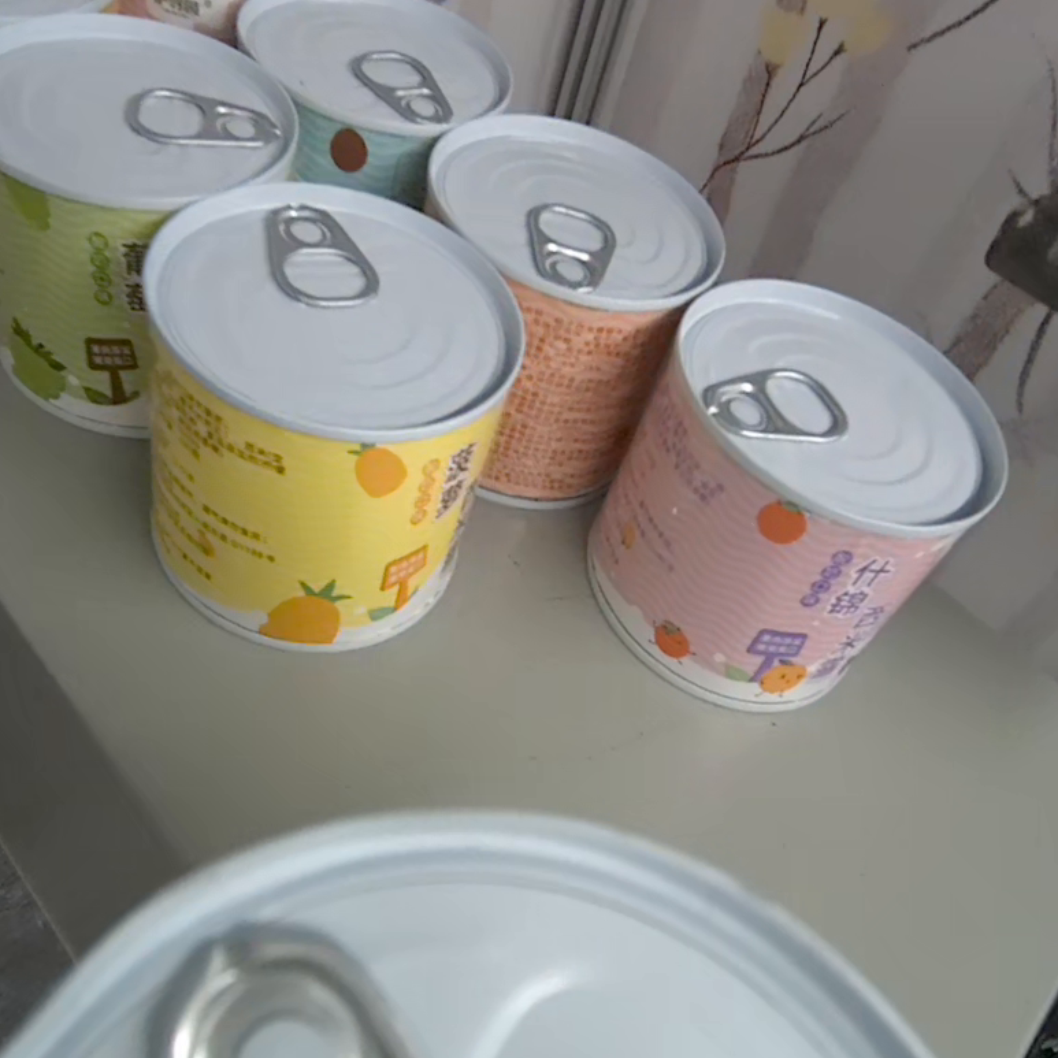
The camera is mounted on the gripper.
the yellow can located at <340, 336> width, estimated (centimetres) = 7
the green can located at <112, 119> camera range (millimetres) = 202
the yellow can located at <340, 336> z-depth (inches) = 7
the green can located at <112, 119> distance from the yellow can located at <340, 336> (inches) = 3
